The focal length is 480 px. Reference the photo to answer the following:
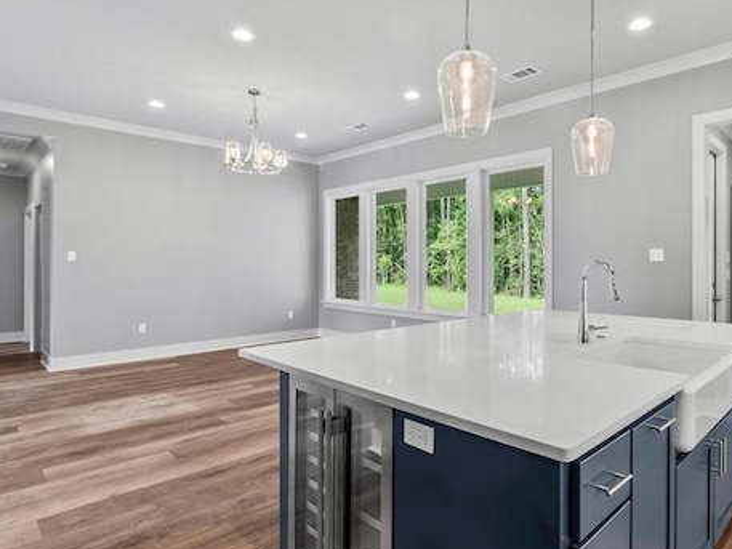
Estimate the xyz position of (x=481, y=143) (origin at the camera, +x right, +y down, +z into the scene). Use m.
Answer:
(1.32, -1.49, 5.35)

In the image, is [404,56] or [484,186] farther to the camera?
[484,186]

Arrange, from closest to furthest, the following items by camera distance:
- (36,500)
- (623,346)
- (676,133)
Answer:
(623,346) < (36,500) < (676,133)

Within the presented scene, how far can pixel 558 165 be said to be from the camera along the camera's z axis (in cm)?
459

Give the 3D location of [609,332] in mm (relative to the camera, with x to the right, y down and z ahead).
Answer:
(1251, 296, 2354)

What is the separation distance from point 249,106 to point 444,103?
374 centimetres

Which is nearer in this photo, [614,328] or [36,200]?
[614,328]

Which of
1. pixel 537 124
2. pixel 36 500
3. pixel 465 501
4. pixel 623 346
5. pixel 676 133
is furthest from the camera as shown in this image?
pixel 537 124

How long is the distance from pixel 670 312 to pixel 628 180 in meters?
1.21

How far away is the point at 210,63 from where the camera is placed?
420cm

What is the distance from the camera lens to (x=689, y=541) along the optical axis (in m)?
1.56

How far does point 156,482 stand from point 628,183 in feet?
13.6

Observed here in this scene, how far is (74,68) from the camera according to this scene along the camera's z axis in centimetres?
445

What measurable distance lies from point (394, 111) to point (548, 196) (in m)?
1.92

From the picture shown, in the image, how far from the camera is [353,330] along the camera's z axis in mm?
7308

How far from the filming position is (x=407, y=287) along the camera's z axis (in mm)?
6505

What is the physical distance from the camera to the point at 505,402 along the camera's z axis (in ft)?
3.93

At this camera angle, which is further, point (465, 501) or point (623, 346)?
point (623, 346)

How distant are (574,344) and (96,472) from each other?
2.75 meters

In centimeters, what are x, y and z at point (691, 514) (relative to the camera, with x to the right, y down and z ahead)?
(113, 84, 157)

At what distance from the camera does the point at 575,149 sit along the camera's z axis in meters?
2.75

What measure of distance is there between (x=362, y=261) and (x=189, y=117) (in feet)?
9.51

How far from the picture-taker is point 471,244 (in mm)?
5590
